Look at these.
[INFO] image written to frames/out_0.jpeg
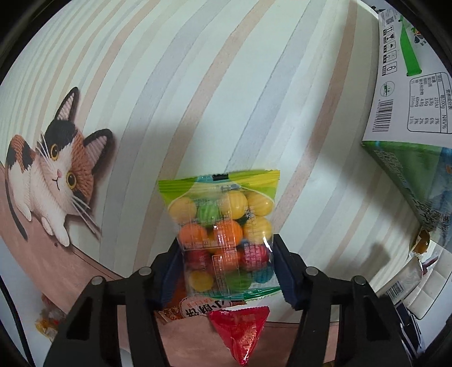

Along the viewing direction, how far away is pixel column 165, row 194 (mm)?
98 mm

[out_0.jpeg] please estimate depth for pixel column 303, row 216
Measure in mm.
131 mm

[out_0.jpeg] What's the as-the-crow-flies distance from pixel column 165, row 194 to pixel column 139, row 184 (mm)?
40 mm

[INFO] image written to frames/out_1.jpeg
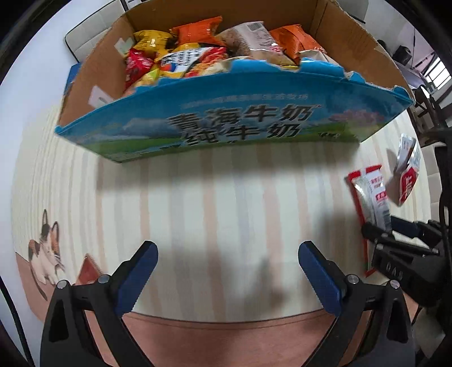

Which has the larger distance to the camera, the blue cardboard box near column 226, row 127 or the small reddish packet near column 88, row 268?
the small reddish packet

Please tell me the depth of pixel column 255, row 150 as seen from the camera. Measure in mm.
182 mm

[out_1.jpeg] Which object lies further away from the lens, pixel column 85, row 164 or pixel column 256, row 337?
pixel column 85, row 164

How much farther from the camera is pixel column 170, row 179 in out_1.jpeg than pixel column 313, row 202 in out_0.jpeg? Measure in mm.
57 mm

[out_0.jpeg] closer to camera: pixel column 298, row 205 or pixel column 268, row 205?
pixel column 268, row 205

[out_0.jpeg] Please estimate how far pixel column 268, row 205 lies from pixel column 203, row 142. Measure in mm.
60 mm

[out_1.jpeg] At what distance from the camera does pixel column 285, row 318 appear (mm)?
148 mm

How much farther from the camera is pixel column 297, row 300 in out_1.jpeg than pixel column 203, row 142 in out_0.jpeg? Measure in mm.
36 mm

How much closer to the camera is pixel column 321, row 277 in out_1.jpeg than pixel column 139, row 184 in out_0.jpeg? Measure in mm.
50 mm

